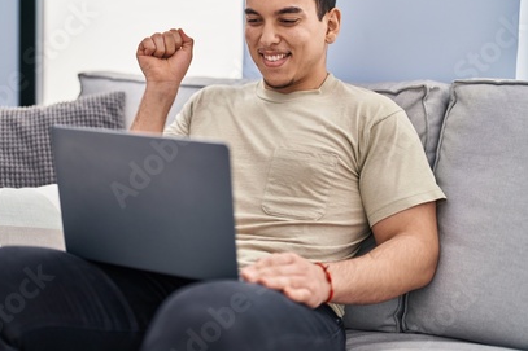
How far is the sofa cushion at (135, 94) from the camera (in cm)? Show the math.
Edges: (79, 72), (245, 82)
Real size ≈ 33.0 cm
Apparent size = √((245 - 79)² + (82 - 72)²) = 166 px
Focal length ≈ 1550 px
Distance from the camera = focal length × real size / apparent size = 1550 × 33.0 / 166 = 308.1 cm
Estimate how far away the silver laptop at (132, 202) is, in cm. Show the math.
Edges: (59, 202), (233, 202)
Real size ≈ 25.0 cm
Apparent size = 233 - 59 = 174 px
Distance from the camera = focal length × real size / apparent size = 1550 × 25.0 / 174 = 222.7 cm
